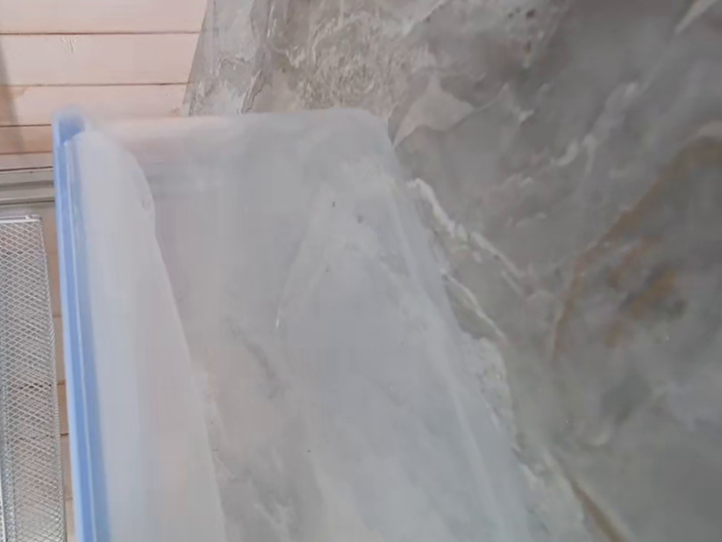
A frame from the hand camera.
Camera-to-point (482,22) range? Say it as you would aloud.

fifteen centimetres

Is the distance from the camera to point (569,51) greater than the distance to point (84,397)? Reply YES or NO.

YES

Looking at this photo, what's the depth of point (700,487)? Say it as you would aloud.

eleven centimetres

